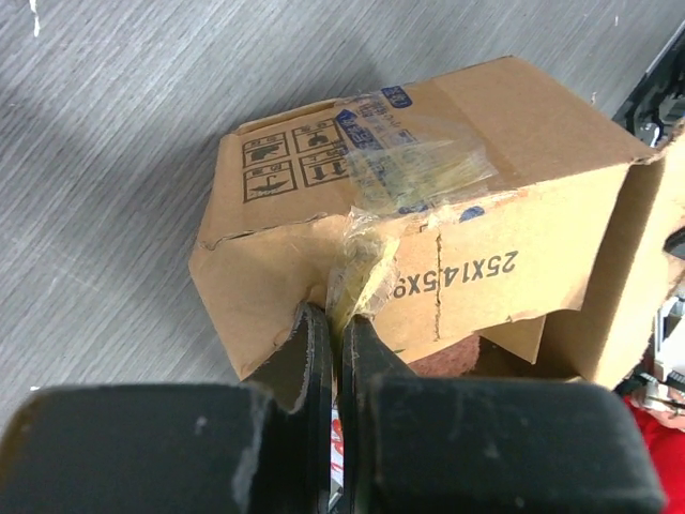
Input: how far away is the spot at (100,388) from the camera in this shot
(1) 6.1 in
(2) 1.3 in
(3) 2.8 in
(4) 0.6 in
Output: 2
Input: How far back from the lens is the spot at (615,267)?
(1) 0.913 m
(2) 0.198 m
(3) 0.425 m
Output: 2
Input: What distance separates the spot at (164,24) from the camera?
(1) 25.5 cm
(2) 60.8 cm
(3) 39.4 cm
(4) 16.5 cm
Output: 4
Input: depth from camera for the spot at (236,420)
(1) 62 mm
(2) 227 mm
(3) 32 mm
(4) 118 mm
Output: 3
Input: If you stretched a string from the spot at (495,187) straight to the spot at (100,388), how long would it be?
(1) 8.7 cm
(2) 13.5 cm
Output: 2
